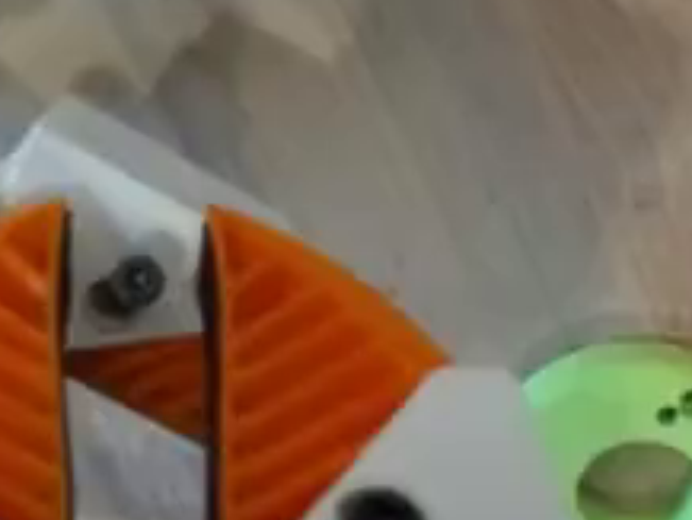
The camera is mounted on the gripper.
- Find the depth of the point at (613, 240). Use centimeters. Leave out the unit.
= 37.1
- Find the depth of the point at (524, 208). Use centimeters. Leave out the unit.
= 36.9
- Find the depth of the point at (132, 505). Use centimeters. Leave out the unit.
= 41.3
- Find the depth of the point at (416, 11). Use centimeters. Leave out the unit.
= 35.0
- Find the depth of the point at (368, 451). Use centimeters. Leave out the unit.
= 12.7
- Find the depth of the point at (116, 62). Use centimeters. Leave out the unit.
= 35.9
